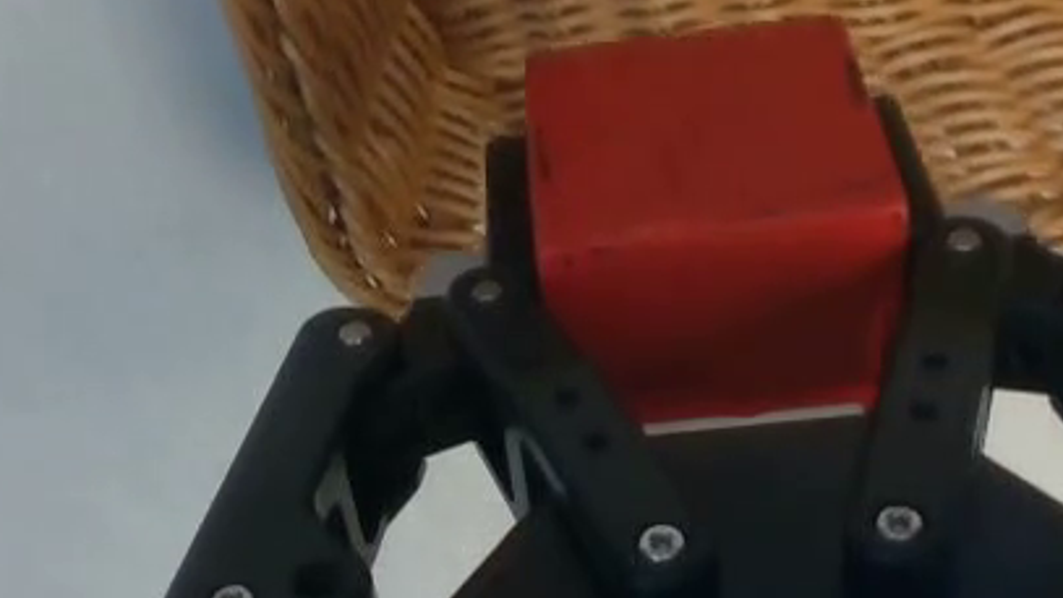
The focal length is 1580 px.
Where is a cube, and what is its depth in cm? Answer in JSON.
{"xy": [714, 207], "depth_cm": 18.0}
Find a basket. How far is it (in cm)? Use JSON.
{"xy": [299, 40], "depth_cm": 30.1}
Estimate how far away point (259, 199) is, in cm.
41.3
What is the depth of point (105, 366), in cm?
45.4
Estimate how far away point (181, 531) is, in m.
0.51
